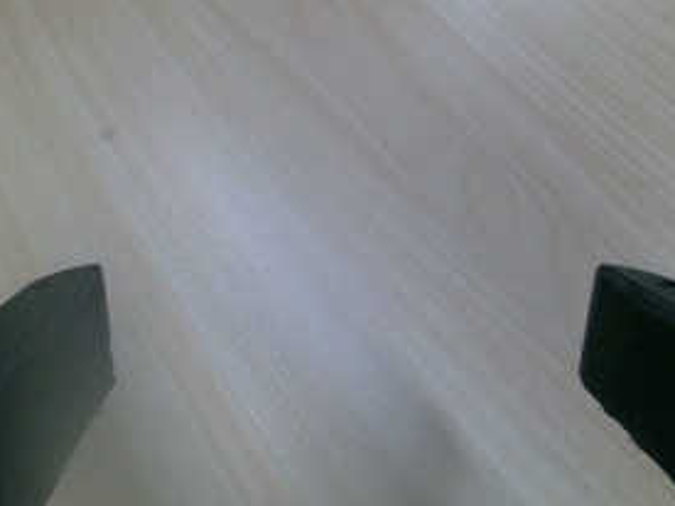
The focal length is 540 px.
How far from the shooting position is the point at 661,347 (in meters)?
0.081

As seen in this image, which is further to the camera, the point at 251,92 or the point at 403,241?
the point at 251,92

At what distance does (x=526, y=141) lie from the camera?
7.76 inches

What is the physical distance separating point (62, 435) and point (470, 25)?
0.694 ft

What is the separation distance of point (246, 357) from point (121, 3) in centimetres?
16.6

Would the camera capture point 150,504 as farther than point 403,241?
No

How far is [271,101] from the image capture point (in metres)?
0.201

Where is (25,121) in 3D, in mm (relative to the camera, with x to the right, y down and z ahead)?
(-118, -50, 192)

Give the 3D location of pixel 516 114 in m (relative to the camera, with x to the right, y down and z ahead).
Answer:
(0.066, -0.051, 0.203)

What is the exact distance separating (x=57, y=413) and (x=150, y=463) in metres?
0.077

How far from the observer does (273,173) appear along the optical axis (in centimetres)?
18.7

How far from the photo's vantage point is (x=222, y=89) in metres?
0.203

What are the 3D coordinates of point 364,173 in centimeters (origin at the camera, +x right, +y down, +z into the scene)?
(0.9, -2.8, 18.8)

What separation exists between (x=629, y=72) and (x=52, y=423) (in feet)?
0.750

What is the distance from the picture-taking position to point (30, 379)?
0.220 feet

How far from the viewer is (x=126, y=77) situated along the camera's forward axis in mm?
204

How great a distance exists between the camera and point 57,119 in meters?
0.193

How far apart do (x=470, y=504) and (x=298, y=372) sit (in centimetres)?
5.8

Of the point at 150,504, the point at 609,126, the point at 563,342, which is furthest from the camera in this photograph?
the point at 609,126

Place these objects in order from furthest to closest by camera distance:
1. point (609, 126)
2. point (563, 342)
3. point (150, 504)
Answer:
point (609, 126) → point (563, 342) → point (150, 504)

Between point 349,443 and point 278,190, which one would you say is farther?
point 278,190

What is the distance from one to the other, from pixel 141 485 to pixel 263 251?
0.252 feet

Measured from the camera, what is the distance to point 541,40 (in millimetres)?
220
